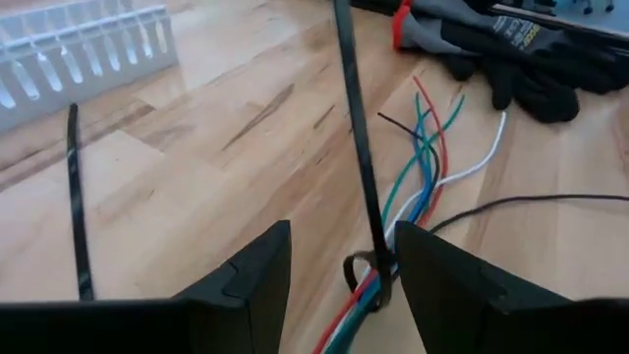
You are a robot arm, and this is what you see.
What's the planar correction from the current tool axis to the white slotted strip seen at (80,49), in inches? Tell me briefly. It's 6.9 inches left and 2.6 inches up.
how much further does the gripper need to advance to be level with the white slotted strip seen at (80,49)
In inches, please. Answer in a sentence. Depth-wise, along the approach, the white slotted strip seen at (80,49) lies in front of the fingers by 5.4 inches.
